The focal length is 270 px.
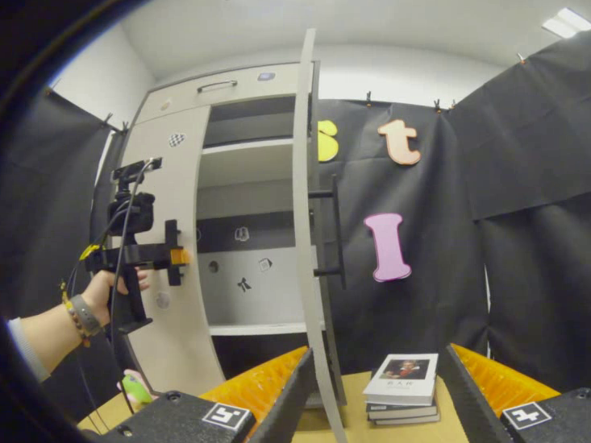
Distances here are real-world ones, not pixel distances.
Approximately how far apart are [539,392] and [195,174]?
2.063 ft

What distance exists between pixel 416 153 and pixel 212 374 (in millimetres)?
1249

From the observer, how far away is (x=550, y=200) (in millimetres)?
540

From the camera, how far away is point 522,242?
0.682 meters

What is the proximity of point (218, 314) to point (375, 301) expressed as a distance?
617mm

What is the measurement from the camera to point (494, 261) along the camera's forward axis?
84.0 centimetres

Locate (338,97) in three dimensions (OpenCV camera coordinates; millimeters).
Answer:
(179, -781, 1277)

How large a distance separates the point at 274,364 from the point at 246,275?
2.279 ft

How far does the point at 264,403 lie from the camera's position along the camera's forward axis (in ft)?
0.282

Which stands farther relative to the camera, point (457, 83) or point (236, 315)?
point (457, 83)

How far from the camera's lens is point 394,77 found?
4.231 ft

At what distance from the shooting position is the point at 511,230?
74.5cm

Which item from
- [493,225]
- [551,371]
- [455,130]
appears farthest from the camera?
[455,130]

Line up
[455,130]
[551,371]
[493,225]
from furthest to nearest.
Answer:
[455,130], [493,225], [551,371]

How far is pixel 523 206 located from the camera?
668mm

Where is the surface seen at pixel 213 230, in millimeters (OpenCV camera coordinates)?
(-273, 27, 822)

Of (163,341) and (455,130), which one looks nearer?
(163,341)

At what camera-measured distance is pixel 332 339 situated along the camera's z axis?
476mm

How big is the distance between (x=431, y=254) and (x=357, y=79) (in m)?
1.217

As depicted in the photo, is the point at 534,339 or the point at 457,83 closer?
the point at 534,339

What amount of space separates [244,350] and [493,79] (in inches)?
61.60

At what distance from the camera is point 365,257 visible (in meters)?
1.005

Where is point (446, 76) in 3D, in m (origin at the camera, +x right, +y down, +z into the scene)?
(0.871, -1.149, 1.257)
